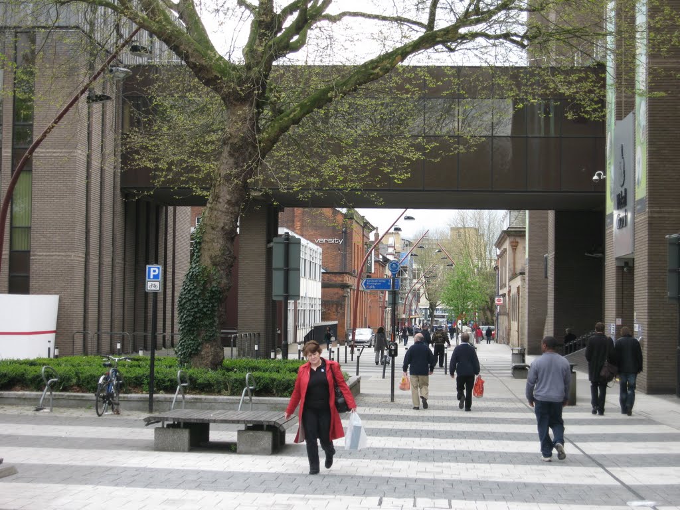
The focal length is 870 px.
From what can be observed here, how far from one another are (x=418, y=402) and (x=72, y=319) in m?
15.0

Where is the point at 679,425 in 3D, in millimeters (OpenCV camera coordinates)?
(5890, 2965, 15023)

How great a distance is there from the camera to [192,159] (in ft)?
71.5

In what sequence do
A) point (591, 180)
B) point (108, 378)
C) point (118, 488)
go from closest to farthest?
point (118, 488) → point (108, 378) → point (591, 180)

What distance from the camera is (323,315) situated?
70812 mm

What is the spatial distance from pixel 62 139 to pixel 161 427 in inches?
740

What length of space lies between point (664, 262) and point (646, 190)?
1.86 metres

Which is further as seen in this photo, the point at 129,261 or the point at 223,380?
the point at 129,261

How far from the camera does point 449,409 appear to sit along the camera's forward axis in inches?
691

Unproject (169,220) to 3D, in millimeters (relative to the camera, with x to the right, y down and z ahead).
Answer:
(-7913, -1589, 40250)

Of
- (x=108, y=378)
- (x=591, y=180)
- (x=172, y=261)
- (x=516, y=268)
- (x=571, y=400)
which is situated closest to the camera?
(x=108, y=378)

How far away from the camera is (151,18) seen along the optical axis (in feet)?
53.8

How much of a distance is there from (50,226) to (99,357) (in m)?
9.21

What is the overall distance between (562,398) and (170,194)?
25148 mm

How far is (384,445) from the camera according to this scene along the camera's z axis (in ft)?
40.3

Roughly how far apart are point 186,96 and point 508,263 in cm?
4818

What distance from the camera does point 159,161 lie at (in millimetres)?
31109

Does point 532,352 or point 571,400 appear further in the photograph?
point 532,352

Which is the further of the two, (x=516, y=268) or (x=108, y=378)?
(x=516, y=268)

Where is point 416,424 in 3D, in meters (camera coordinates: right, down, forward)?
(1.32, 2.91, 14.93)

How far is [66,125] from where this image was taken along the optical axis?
27984mm

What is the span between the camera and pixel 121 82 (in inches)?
1217

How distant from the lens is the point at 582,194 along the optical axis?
30844mm
